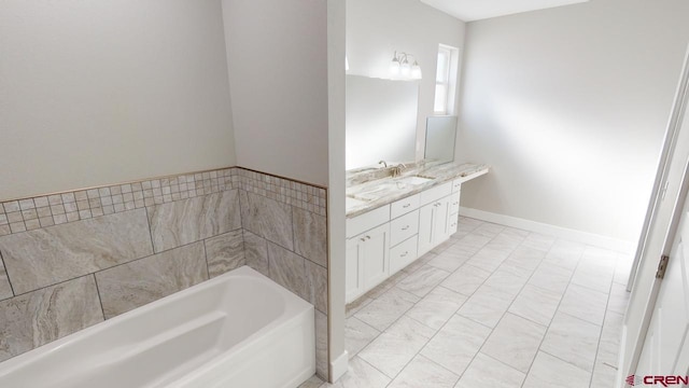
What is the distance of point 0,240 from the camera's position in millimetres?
1361

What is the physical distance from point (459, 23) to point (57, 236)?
14.5 feet

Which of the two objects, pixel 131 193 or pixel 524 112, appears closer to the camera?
pixel 131 193

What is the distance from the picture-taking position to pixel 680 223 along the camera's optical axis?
116cm

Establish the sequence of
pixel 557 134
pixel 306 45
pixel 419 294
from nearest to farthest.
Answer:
pixel 306 45 < pixel 419 294 < pixel 557 134

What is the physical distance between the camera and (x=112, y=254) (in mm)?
1690

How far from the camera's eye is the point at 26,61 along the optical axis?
132 cm

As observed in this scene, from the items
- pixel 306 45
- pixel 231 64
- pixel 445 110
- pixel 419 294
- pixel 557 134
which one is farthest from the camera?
pixel 445 110

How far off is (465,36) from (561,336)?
11.8 feet

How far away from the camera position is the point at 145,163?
174cm

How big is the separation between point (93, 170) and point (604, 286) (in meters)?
3.93

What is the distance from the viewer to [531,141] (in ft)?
12.7

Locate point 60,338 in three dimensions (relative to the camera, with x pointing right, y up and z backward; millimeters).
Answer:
(-1429, -729, -1590)

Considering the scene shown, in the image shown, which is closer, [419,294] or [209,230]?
[209,230]

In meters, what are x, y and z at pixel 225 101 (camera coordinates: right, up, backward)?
(-0.76, 0.58, -2.01)

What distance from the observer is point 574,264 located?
323cm

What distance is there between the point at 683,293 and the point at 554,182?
3.29 m

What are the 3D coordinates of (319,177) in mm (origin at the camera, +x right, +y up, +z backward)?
(-130, 85, -1617)

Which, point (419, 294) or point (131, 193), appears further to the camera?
point (419, 294)

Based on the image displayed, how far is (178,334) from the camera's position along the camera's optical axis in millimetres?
1892

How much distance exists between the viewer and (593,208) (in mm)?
3617

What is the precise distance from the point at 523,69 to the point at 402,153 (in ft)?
5.92

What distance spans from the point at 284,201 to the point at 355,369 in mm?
1127
